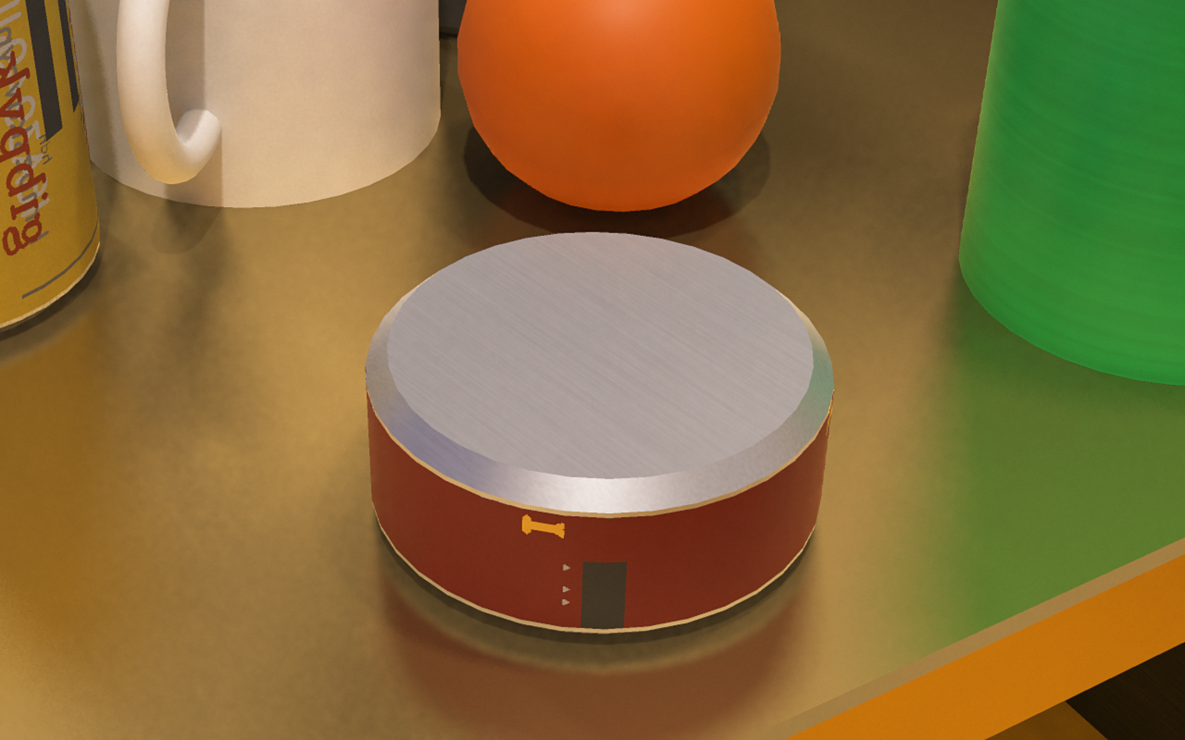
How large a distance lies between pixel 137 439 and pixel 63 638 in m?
0.056

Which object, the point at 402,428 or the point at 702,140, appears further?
the point at 702,140

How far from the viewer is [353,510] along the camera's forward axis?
1.246 feet

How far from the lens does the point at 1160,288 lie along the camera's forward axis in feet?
1.335

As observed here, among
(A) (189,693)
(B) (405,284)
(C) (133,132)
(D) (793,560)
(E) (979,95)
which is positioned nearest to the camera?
(A) (189,693)

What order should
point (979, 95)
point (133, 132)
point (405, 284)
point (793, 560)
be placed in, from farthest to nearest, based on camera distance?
1. point (979, 95)
2. point (405, 284)
3. point (133, 132)
4. point (793, 560)

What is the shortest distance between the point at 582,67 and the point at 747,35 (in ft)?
0.125

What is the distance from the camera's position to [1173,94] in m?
0.383

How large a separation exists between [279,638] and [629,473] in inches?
2.73

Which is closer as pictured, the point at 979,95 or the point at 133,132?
the point at 133,132

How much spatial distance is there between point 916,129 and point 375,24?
0.461 ft

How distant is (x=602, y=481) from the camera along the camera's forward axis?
1.095ft

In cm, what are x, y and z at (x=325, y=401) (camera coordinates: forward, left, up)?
(40.7, 5.4, -0.6)

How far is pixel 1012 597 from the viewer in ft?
1.197

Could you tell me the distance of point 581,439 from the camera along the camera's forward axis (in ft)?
1.122

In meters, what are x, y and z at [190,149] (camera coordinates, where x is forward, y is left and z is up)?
(0.436, 0.087, 0.048)

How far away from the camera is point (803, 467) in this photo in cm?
35.2

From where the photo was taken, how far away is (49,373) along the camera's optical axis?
412mm

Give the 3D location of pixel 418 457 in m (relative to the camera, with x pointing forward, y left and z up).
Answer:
(0.343, 0.030, -0.015)

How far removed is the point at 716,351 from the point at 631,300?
2.2cm

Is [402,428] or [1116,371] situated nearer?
[402,428]

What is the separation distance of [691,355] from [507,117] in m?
0.099

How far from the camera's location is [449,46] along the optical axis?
0.535 metres
